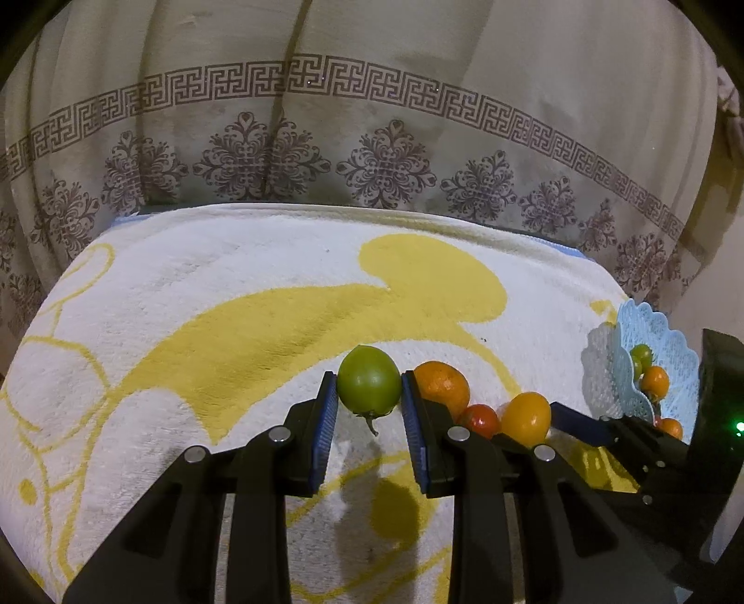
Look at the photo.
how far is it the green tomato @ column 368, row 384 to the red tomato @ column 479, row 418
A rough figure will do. about 8 cm
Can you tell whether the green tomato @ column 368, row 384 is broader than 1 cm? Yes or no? yes
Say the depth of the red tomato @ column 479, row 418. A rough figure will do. about 15 cm
